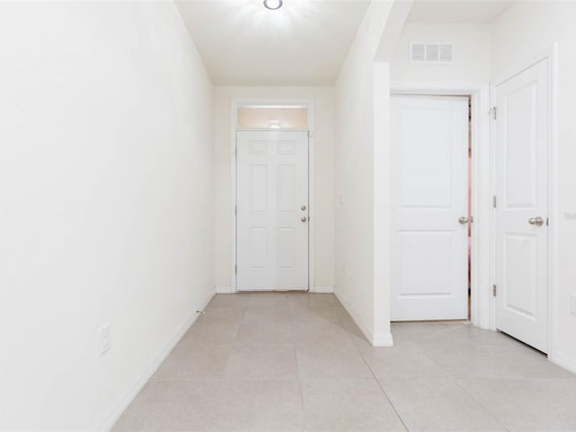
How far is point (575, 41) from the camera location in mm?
1949

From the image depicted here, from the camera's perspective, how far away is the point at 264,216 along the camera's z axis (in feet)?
12.8

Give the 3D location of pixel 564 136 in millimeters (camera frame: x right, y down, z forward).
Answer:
(1718, -496, 2022)

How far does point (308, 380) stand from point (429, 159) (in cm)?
206

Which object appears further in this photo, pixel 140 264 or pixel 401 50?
pixel 401 50

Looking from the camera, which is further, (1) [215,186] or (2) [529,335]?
(1) [215,186]

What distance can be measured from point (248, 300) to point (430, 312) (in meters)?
1.81

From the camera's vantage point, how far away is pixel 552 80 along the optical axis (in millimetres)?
2082

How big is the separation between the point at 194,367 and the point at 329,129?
9.95 ft

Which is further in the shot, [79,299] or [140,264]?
[140,264]

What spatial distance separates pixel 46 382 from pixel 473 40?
3.51 meters

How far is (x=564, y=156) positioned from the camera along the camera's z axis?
6.64 ft

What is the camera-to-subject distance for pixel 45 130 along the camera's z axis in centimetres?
97

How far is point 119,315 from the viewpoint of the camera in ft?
4.74

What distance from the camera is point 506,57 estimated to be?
2.51 meters

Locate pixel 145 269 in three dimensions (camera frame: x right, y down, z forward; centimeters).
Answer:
(-81, 30, 174)

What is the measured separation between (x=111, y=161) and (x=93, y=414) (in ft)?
3.44

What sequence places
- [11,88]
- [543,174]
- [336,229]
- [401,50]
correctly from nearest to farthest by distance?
[11,88], [543,174], [401,50], [336,229]

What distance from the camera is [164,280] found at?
2.05 m

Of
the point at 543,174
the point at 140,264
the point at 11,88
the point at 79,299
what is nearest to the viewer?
the point at 11,88

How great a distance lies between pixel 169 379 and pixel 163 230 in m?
0.89

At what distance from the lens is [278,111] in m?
4.87

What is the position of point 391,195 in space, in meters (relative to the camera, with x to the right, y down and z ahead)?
(0.90, -0.18, 2.75)
